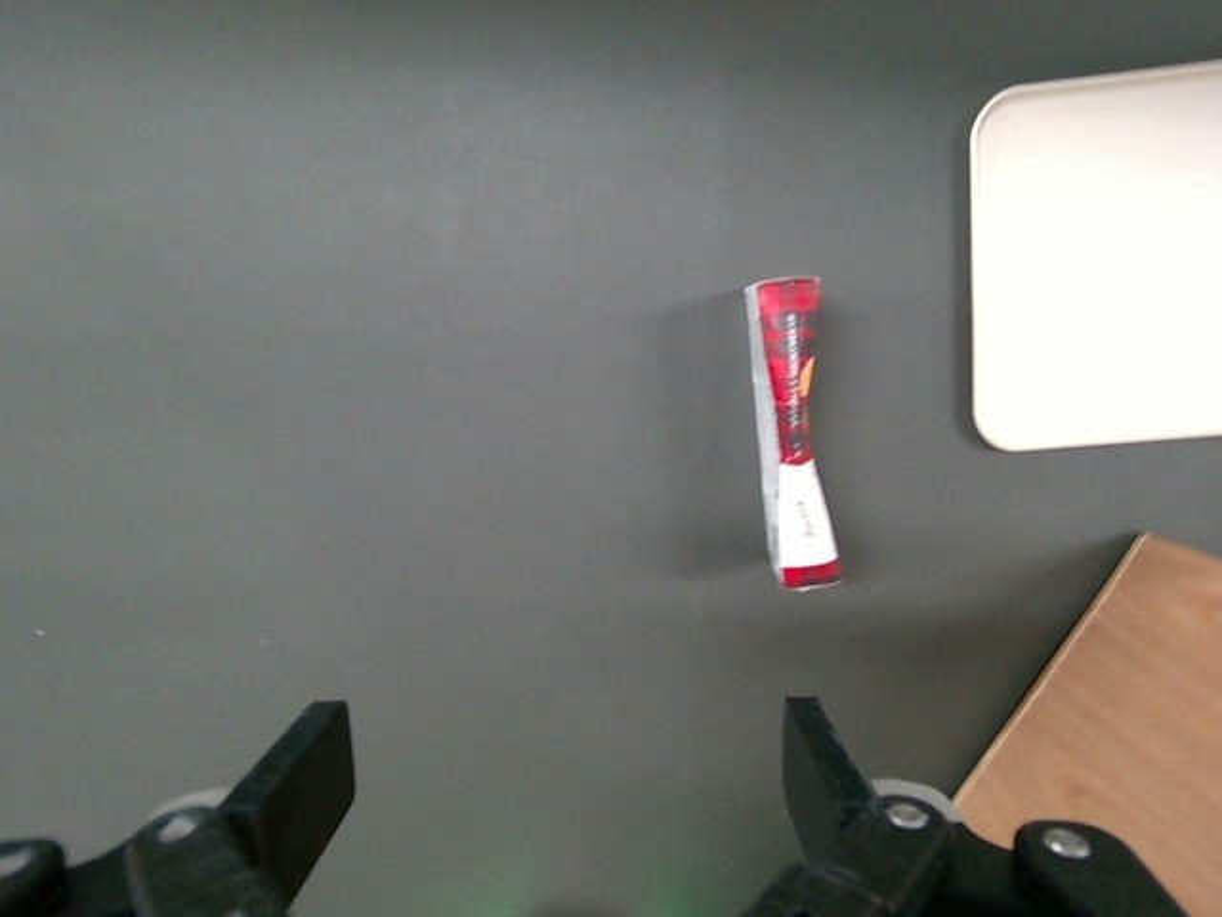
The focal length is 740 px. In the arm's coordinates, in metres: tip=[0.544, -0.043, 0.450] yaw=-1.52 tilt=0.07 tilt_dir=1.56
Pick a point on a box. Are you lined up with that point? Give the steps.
Box: pixel (793, 432)
Spot straight below the gripper: (635, 443)
Offset right in the image: about 0.107 m
Offset up in the image: about 0.022 m
Image right, in the arm's axes = (cos(yaw), sin(yaw)) = (cos(-1.52), sin(-1.52)) = (0.051, -0.999)
Image up, in the arm's axes = (-sin(yaw), cos(yaw)) = (0.999, 0.051)
Move = offset right * image right + offset up * image up = 0.107 * (0.051, -0.999) + 0.022 * (0.999, 0.051) = (0.027, -0.106) m
Goal = tip + move = (0.544, -0.043) + (0.027, -0.106) = (0.571, -0.149) m
Distance to move = sqrt(0.027^2 + (-0.106)^2) = 0.109 m
Lined up (within 0.02 m)? 0.109 >= 0.02, so no
